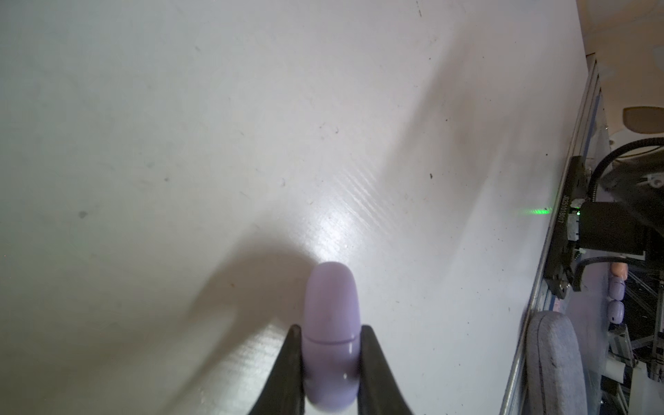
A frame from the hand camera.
The distance from the camera to the case at 330,294 is 81 millimeters.
The image puts point 437,245 at a depth of 171 millimeters.
The nearer to the camera, of point 539,326 and point 467,386, is point 467,386.
The distance from the camera to point 205,295 is 91 millimeters.
The camera's distance to point 465,154 comes out to 188 millimeters.
The straight-line distance between point 467,386 and the case at 330,294 is 211 millimeters.
The depth at point 84,324 is 72 millimeters.
Measured point to point, point 437,245 and point 84,324 are 185 millimeters apart.
